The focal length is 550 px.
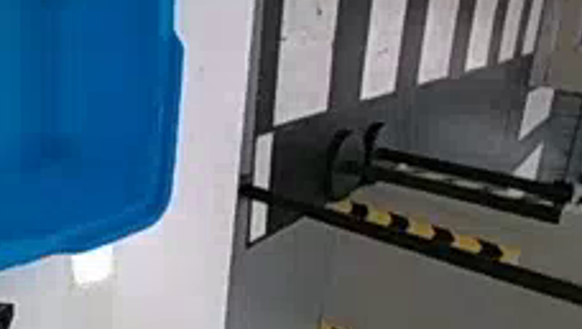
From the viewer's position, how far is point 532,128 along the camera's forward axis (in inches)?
273.94

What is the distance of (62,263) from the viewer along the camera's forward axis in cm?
38.7

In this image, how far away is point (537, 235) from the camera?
2494mm

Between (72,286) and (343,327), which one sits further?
(343,327)

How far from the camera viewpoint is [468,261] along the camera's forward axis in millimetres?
1580

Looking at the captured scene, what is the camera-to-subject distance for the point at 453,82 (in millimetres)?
3846

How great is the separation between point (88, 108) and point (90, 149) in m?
0.03

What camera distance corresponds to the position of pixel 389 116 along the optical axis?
301.8 cm

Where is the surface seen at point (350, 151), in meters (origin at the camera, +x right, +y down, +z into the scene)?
(0.267, -0.061, 2.623)

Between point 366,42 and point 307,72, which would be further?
point 366,42

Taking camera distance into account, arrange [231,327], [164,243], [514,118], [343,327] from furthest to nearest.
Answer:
1. [514,118]
2. [343,327]
3. [231,327]
4. [164,243]

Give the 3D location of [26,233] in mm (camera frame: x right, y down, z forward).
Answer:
(-143, 38, 283)

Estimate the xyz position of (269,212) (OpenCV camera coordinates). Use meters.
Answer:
(-0.091, 0.187, 2.157)

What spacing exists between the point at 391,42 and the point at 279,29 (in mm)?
1021

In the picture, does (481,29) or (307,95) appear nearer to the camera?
(307,95)

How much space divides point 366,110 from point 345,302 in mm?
928

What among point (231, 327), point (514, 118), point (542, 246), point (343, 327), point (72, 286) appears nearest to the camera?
point (72, 286)

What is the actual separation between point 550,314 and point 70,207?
2296 millimetres

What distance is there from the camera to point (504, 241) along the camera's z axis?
95.55 inches

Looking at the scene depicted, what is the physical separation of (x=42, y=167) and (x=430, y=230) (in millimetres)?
2287

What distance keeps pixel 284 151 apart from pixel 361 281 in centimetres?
85.1

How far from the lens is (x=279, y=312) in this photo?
2.43m

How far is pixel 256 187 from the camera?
1.93 metres
